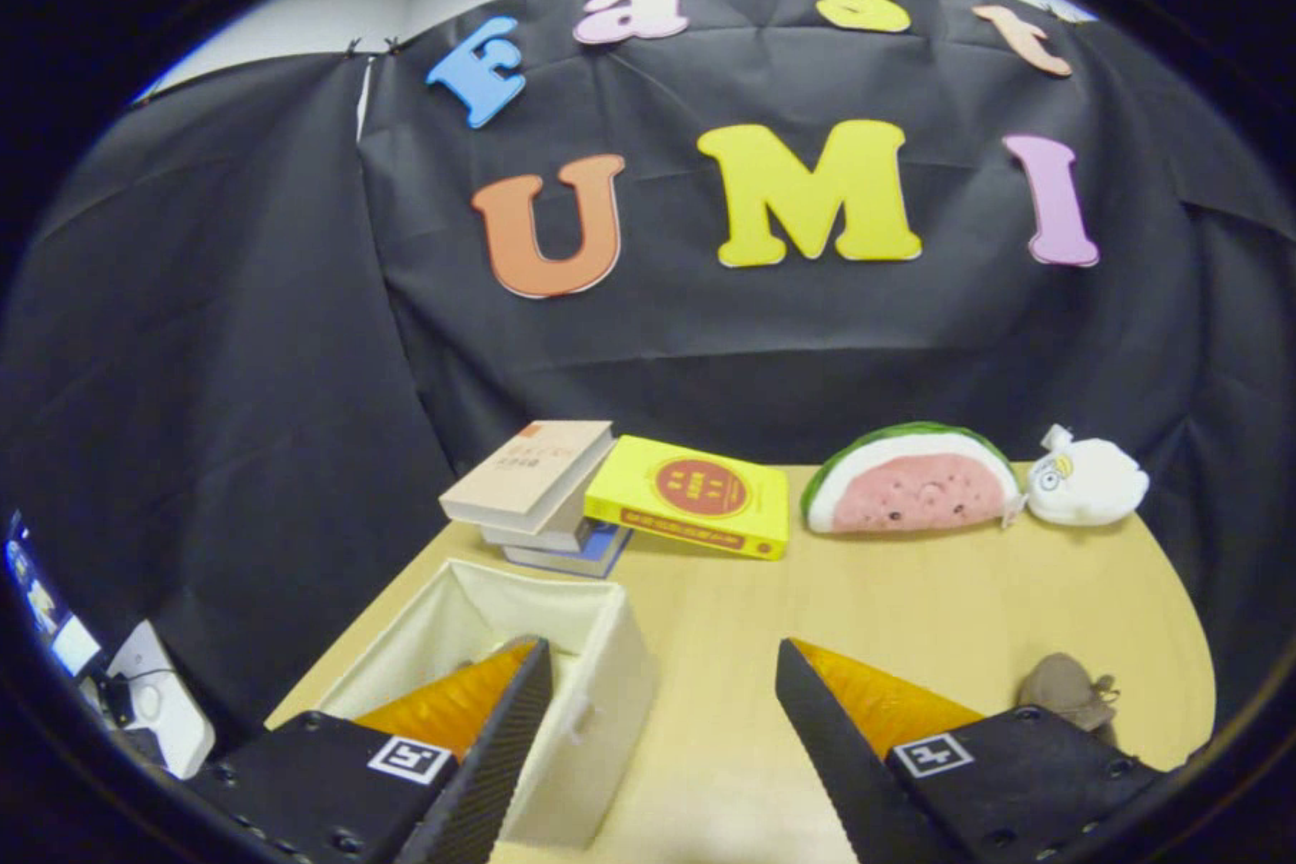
### how far away is the wooden table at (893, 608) from the camera in this shot
Tell me briefly.
Roughly 456 mm.

### Along the viewing direction, how far away is the watermelon-slice plush? Answer in a sentence.
It's 525 mm away.

### Which has more distance from the camera: the white fabric storage box or the yellow book? Answer in a sentence.
The yellow book is further away.

